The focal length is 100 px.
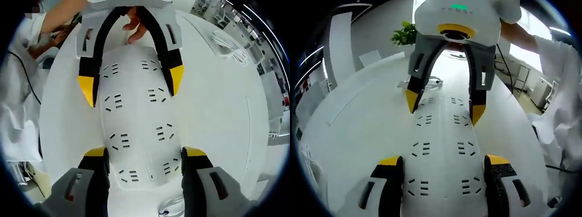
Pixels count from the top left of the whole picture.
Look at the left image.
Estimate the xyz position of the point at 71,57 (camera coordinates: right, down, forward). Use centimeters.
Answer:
(-16.2, -11.1, 14.1)

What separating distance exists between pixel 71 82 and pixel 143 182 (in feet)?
0.628

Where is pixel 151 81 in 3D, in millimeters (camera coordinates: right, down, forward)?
(7, -32, 117)

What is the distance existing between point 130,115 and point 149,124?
23 mm

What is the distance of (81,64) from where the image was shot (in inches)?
3.09

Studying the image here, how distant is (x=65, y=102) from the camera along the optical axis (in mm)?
124

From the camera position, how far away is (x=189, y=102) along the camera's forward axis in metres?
0.147

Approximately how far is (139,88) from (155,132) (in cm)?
5.4

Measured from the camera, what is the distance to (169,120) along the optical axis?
11.2 cm

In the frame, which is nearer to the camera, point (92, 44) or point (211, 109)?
point (92, 44)

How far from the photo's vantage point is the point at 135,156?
3.77 inches

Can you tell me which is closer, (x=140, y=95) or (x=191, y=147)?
(x=140, y=95)

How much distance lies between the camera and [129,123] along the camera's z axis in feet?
0.338

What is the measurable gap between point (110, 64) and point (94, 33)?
56 mm

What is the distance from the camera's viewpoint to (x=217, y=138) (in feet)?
0.461

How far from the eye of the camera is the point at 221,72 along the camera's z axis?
17.6cm

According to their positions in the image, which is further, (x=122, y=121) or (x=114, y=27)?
(x=114, y=27)
